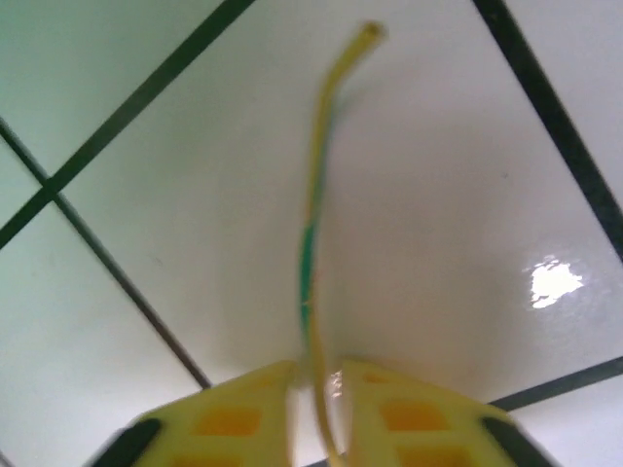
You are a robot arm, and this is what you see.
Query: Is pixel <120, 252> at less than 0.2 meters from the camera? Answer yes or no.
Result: yes
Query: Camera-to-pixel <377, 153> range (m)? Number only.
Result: 0.074
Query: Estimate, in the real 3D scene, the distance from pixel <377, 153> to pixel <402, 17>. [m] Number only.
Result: 0.023
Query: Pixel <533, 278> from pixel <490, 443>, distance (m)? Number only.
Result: 0.033
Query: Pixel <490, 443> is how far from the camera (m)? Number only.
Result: 0.057
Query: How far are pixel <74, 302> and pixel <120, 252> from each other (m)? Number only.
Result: 0.024
